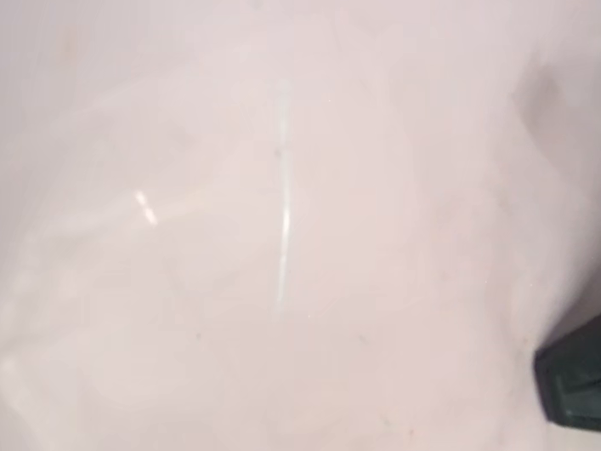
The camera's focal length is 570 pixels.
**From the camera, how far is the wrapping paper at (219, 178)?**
It's about 62 mm away.

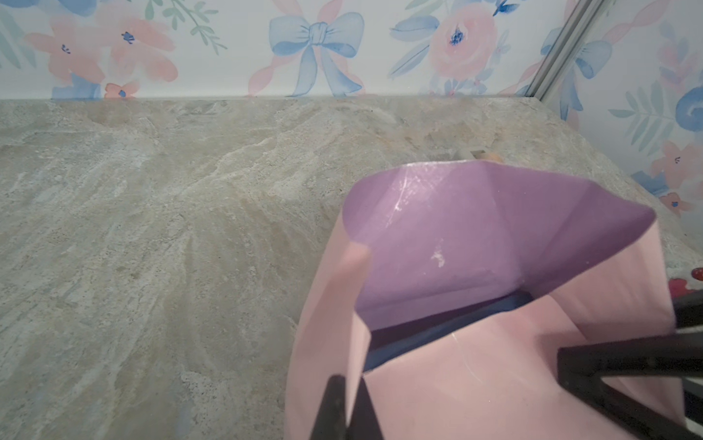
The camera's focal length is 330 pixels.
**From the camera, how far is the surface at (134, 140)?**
It's about 358 mm away.

